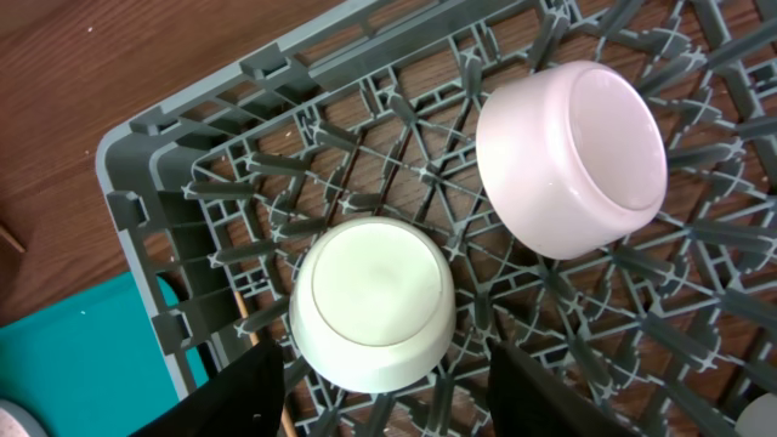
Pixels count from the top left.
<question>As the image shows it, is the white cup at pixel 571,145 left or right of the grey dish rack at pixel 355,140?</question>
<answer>right</answer>
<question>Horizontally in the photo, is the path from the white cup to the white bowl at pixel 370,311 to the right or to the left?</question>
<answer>left</answer>
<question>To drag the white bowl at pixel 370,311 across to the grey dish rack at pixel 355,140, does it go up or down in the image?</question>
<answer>up</answer>
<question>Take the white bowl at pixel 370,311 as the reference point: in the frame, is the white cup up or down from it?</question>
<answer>up</answer>
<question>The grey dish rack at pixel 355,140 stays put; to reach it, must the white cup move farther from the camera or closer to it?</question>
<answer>farther</answer>
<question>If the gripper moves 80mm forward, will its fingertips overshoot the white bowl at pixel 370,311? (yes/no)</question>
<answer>no</answer>
